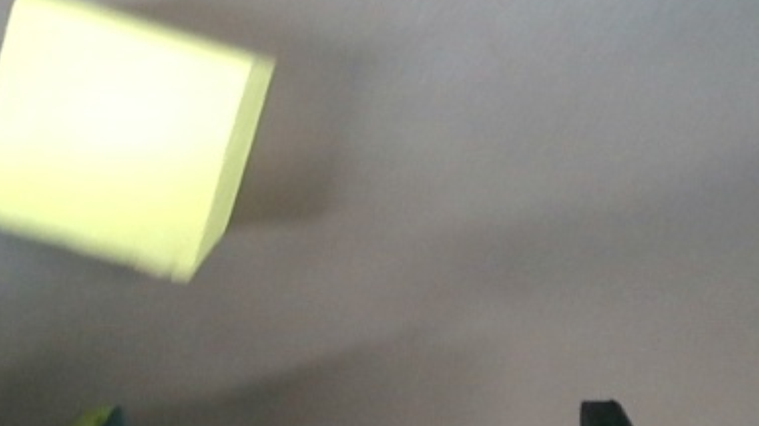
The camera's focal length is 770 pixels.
Compute the distance along the gripper's forward axis from the finger tips to the yellow block. Answer in mm. Tell me briefly.
About 51 mm, forward only.

How far must the end effector travel sideways and vertically to aim directly at the yellow block (mm)? Tell me briefly.
Just 66 mm to the left and 58 mm up.

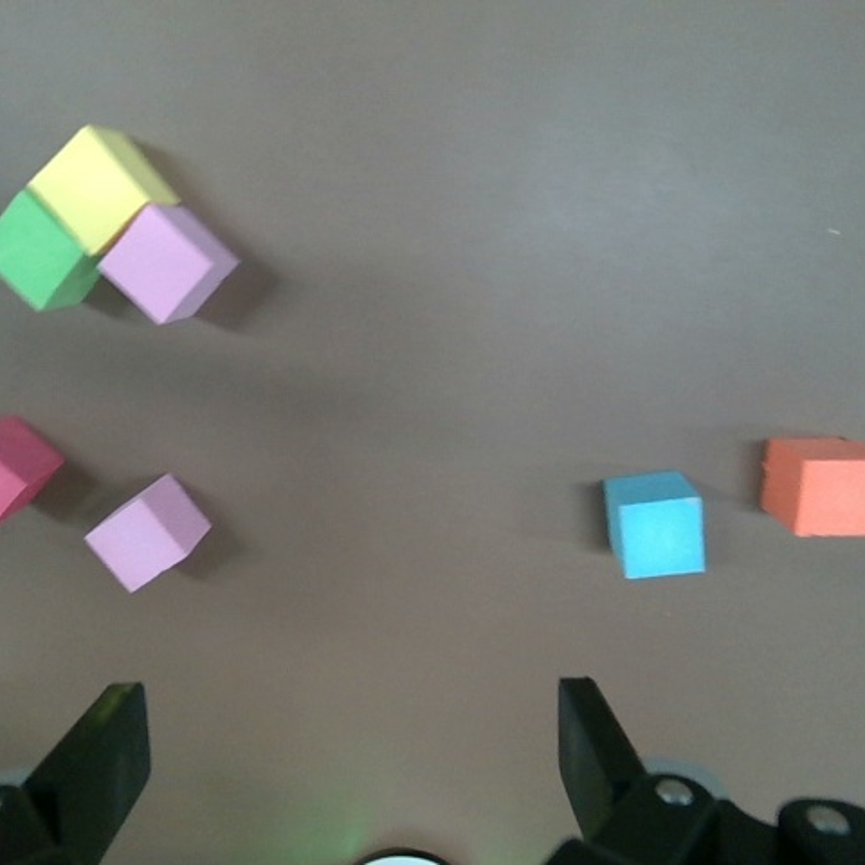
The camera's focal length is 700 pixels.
Compute the distance along the gripper's forward axis from the finger tips to the pink block at (166, 262). Answer in mm. Tell me briefly.
About 344 mm, forward only.

How far must the end effector travel sideways and vertically to aim directly at the yellow block at (98, 181) (mm)? Tell me briefly.
Just 195 mm to the left and 197 mm up.

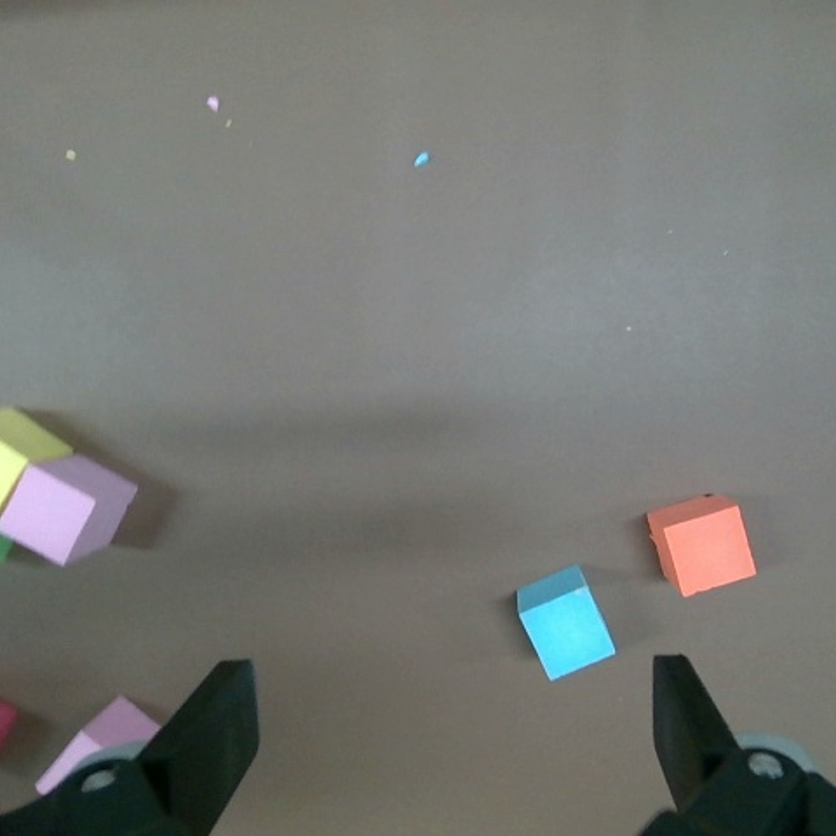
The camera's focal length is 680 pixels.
Compute the distance along the gripper's forward axis from the finger tips to the red block at (699, 535). Answer in mm. Tell me briefly.
About 357 mm, forward only.

